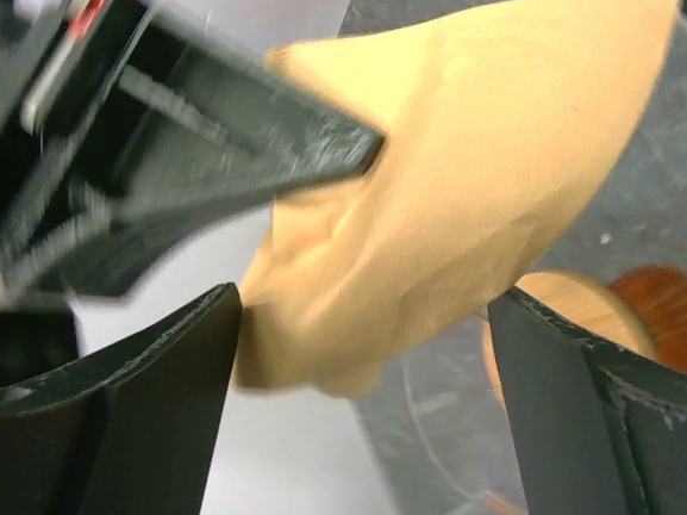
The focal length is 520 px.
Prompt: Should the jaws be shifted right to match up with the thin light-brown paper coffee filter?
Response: Yes

